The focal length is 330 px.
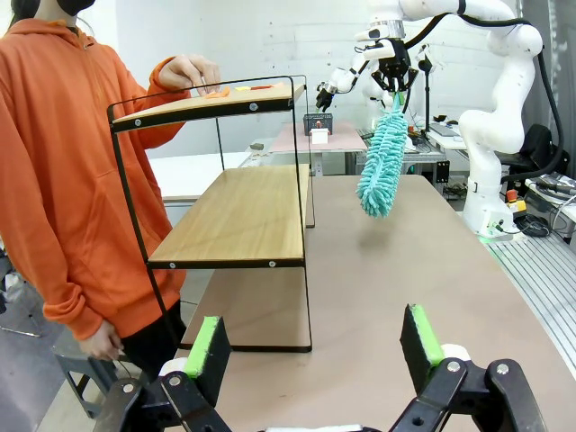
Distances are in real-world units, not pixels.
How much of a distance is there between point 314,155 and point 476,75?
268.4 cm

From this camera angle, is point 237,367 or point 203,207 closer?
point 237,367

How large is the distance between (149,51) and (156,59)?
12.5cm

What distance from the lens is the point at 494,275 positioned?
552mm

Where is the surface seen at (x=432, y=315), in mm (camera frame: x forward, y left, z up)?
(482, -234, -154)

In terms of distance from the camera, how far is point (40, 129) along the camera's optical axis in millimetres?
372

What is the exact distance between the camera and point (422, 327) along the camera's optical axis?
4.54 inches

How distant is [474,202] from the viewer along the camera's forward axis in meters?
0.931

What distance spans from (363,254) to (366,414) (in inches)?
14.84

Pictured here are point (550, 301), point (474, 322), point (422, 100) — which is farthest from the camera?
point (422, 100)

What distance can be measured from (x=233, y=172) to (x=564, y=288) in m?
0.938

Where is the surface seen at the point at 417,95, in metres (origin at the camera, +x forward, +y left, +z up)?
(2.993, -1.308, 1.280)

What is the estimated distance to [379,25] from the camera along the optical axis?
0.693m

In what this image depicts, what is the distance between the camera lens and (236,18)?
312.3cm

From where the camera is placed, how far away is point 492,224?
36.20 inches

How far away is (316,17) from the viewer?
10.101ft

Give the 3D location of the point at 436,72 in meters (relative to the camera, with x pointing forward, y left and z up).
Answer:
(3.212, -1.697, 1.706)

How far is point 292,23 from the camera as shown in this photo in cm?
312.8

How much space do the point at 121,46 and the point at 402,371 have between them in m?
2.035

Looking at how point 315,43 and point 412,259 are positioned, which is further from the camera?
point 315,43

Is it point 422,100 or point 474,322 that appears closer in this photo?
point 474,322

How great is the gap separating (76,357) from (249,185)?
2.963 ft

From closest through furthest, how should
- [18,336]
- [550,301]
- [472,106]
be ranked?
[550,301], [18,336], [472,106]
